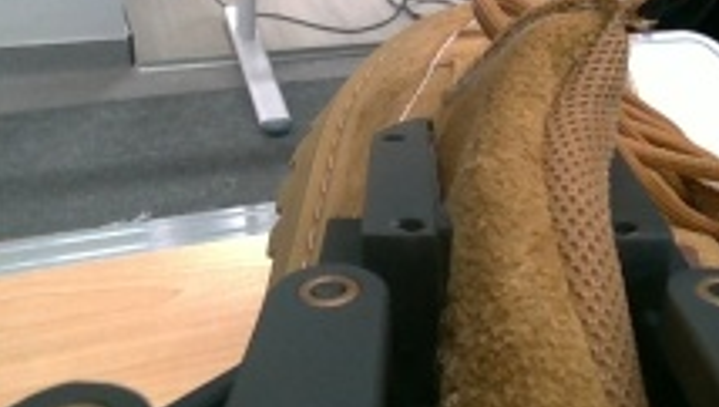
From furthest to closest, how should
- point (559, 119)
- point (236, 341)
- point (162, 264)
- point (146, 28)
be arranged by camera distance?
point (146, 28) → point (162, 264) → point (236, 341) → point (559, 119)

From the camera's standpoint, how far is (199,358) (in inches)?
17.92

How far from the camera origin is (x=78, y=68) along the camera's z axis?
169.1cm

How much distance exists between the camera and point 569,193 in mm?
85

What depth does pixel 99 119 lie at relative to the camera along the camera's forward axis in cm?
158.1

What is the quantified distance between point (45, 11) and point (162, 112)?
1.030 ft

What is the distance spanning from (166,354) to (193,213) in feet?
3.226

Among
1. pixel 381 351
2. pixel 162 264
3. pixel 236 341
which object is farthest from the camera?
pixel 162 264

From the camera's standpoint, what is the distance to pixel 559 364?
7.1cm

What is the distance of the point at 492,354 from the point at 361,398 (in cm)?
1.8

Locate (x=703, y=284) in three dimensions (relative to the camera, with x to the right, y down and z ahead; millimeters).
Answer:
(37, 9, 74)

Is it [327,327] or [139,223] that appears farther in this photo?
[139,223]

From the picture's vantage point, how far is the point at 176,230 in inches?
54.20

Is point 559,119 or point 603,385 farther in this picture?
point 559,119

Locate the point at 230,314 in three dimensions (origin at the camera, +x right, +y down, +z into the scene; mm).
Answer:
(-81, 71, 481)

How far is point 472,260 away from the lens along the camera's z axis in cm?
8.2

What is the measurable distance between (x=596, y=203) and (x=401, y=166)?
0.027 metres

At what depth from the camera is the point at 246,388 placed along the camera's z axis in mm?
64

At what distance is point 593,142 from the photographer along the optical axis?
0.089 metres

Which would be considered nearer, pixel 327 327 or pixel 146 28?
pixel 327 327

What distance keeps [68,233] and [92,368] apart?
38.22 inches

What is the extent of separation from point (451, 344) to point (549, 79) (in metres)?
0.039

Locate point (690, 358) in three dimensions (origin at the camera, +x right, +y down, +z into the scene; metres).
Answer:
(0.032, 0.015, 0.067)
